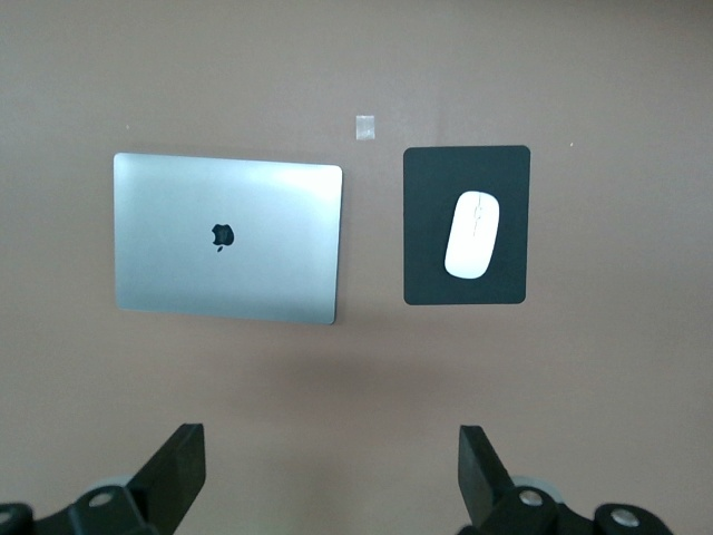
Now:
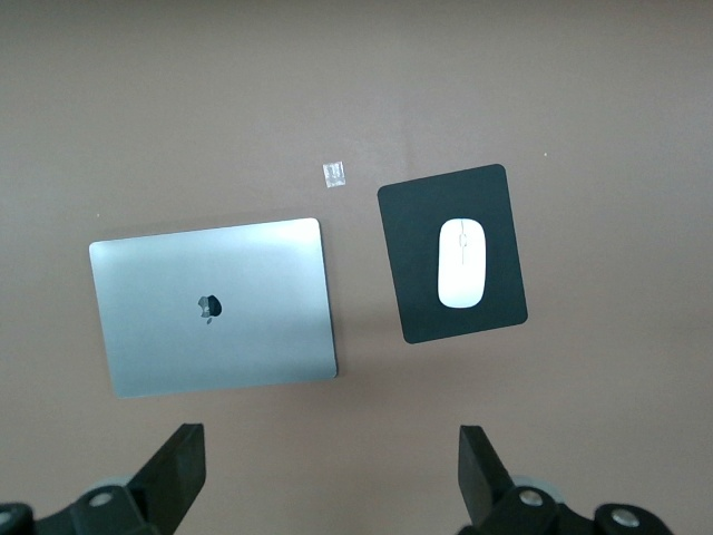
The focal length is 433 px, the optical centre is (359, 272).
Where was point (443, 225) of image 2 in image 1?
[462, 195]
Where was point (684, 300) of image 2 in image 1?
[674, 307]
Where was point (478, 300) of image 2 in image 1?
[481, 273]
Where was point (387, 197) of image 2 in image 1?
[412, 159]
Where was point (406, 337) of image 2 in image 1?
[406, 297]
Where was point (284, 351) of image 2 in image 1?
[287, 290]
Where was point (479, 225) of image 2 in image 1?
[496, 201]
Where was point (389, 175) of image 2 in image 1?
[418, 138]
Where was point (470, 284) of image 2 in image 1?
[476, 257]
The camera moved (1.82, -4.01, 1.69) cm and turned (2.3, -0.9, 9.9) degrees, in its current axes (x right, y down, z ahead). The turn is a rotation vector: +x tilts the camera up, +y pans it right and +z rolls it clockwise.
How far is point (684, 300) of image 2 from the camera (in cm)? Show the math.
Match in image 1: (674, 307)
Lens distortion: small
Without the rotation = (674, 307) rotated by (-2.3, 0.9, -9.9) degrees = (688, 269)
Shift in y = 269 - 300 = -31 px
Pixels from centre = 269 - 272 = -3 px
Depth = (focal length * move down - pixels from centre * move ahead) / shift = (433 * (-4.01) - (-3) * 1.69) / (-31) = (-1736.33 - (-5.07)) / (-31) = -1731.26 / (-31) = 55.8 cm
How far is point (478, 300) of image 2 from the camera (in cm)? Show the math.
Match in image 1: (481, 273)
Lens distortion: small
Without the rotation = (481, 273) rotated by (-2.3, 0.9, -9.9) degrees = (488, 269)
Shift in y = 269 - 300 = -31 px
Pixels from centre = 269 - 272 = -3 px
Depth = (focal length * move down - pixels from centre * move ahead) / shift = (433 * (-4.01) - (-3) * 1.69) / (-31) = (-1736.33 - (-5.07)) / (-31) = -1731.26 / (-31) = 55.8 cm
